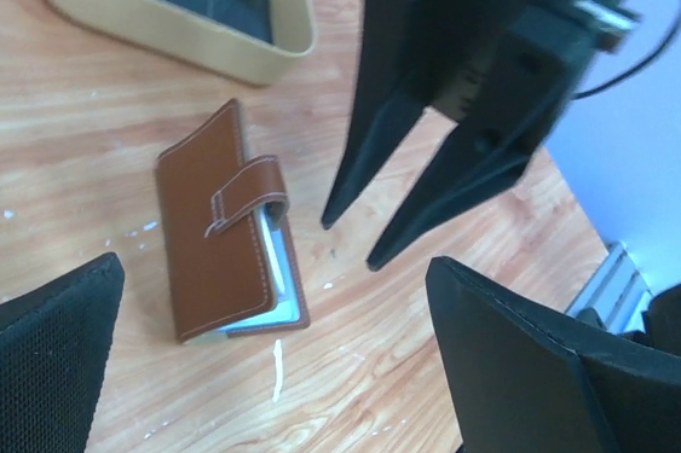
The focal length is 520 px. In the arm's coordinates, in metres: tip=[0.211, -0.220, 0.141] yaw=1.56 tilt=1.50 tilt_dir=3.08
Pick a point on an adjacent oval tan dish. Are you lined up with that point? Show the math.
Adjacent oval tan dish: at (109, 9)
Spot straight below the gripper: (113, 371)
Offset right in the picture ≈ -0.054 m
Offset up in the picture ≈ 0.185 m
Picture right, in the arm's axes = (cos(yaw), sin(yaw)) = (cos(1.56), sin(1.56)) = (0.011, 1.000)
Picture up, in the arm's axes = (-sin(yaw), cos(yaw)) = (-1.000, 0.011)
Move = offset right × picture right + offset up × picture up = -0.054 × (0.011, 1.000) + 0.185 × (-1.000, 0.011) = (-0.186, -0.052) m
New position = tip + move = (0.211, -0.220) + (-0.186, -0.052) = (0.025, -0.272) m
Distance to move = √((-0.186)² + (-0.052)²) = 0.193 m
Lined up (within 0.02 m)? 0.193 ≥ 0.02, so no
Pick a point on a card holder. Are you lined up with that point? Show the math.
Card holder: at (224, 199)
Spot straight below the gripper: (113, 371)
Offset right in the picture ≈ 0.018 m
Offset up in the picture ≈ 0.070 m
Picture right, in the arm's axes = (cos(yaw), sin(yaw)) = (cos(1.56), sin(1.56)) = (0.011, 1.000)
Picture up, in the arm's axes = (-sin(yaw), cos(yaw)) = (-1.000, 0.011)
Move = offset right × picture right + offset up × picture up = 0.018 × (0.011, 1.000) + 0.070 × (-1.000, 0.011) = (-0.070, 0.019) m
New position = tip + move = (0.211, -0.220) + (-0.070, 0.019) = (0.141, -0.201) m
Distance to move = √((-0.070)² + 0.019²) = 0.073 m
Lined up (within 0.02 m)? 0.073 ≥ 0.02, so no
